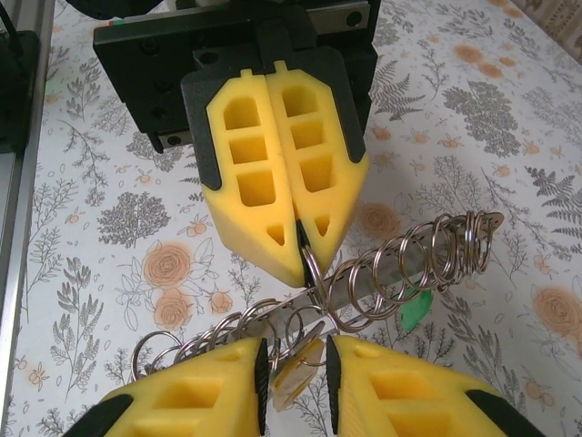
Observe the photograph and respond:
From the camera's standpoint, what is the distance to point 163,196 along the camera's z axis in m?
0.338

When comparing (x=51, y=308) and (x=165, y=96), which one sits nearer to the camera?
(x=165, y=96)

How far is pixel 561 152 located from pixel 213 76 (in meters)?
0.447

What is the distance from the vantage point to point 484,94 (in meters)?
0.452

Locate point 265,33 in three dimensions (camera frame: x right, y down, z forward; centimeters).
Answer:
(-1.0, -6.1, 11.7)

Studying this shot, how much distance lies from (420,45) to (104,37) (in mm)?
494

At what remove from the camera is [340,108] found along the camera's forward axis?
0.368ft

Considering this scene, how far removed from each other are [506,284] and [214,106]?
311mm

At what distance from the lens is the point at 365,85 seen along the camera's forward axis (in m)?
0.156

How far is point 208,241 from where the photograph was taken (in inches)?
12.45

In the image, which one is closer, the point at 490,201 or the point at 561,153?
the point at 490,201

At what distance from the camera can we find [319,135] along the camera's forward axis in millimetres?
113

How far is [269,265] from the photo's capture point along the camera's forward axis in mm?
110

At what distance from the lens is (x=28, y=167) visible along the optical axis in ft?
1.137

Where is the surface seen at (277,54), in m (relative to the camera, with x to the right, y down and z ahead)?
(-0.005, -0.053, 0.115)

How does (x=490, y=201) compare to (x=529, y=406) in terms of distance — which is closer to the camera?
(x=529, y=406)

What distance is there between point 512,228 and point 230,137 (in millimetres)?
337
